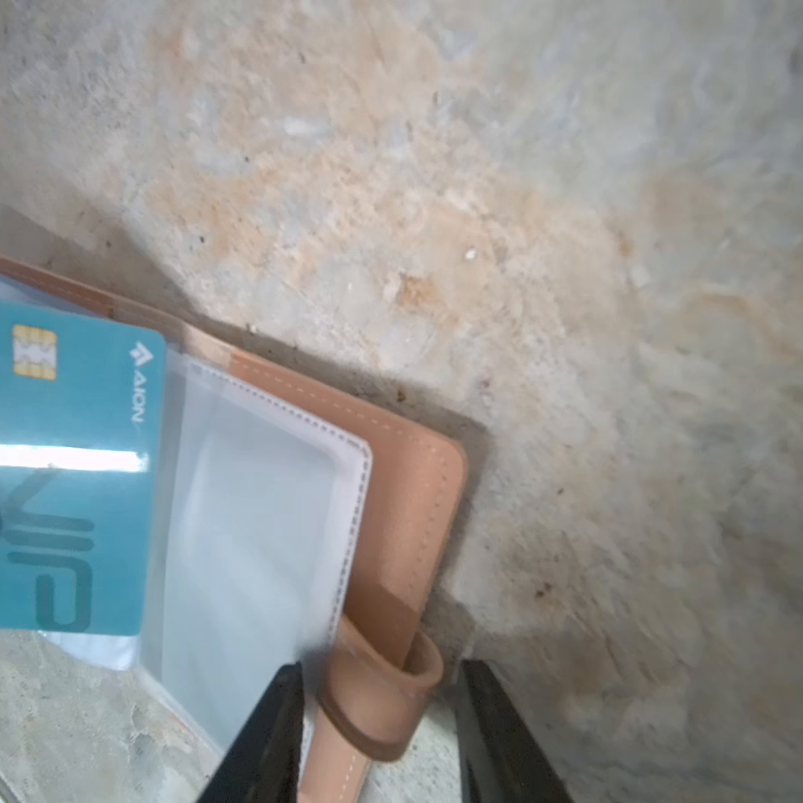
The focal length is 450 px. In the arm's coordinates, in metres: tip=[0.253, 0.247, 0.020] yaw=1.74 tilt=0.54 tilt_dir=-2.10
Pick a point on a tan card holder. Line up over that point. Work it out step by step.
Tan card holder: at (387, 662)
Spot straight below the gripper: (385, 683)
Offset right in the picture ≈ 0.000 m
Offset up in the picture ≈ 0.005 m
Picture right, in the arm's axes = (cos(yaw), sin(yaw)) = (cos(1.74), sin(1.74)) = (-0.168, 0.986)
Picture up, in the arm's axes = (-sin(yaw), cos(yaw)) = (-0.986, -0.168)
Move = offset right × picture right + offset up × picture up = 0.000 × (-0.168, 0.986) + 0.005 × (-0.986, -0.168) = (-0.005, -0.001) m
New position = tip + move = (0.253, 0.247) + (-0.005, -0.001) = (0.248, 0.246) m
Distance to move = √((-0.005)² + (-0.001)²) = 0.005 m
Lined up before moving (within 0.02 m)? 0.005 < 0.02, so yes
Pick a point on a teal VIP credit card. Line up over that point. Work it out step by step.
Teal VIP credit card: at (25, 391)
Spot straight below the gripper: (385, 683)
Offset right in the picture ≈ -0.087 m
Offset up in the picture ≈ 0.055 m
Picture right, in the arm's axes = (cos(yaw), sin(yaw)) = (cos(1.74), sin(1.74)) = (-0.168, 0.986)
Picture up, in the arm's axes = (-sin(yaw), cos(yaw)) = (-0.986, -0.168)
Move = offset right × picture right + offset up × picture up = -0.087 × (-0.168, 0.986) + 0.055 × (-0.986, -0.168) = (-0.040, -0.095) m
New position = tip + move = (0.253, 0.247) + (-0.040, -0.095) = (0.213, 0.152) m
Distance to move = √((-0.040)² + (-0.095)²) = 0.103 m
Lined up before moving (within 0.02 m)? 0.103 ≥ 0.02, so no
